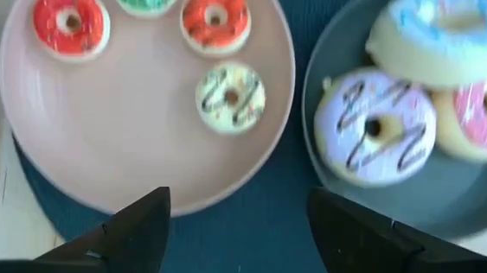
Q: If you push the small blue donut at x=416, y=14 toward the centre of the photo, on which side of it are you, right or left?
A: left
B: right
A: B
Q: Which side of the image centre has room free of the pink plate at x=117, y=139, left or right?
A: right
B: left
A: A
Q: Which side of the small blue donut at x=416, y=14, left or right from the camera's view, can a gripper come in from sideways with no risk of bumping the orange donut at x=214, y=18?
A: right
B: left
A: A
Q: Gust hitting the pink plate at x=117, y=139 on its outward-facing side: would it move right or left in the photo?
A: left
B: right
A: B
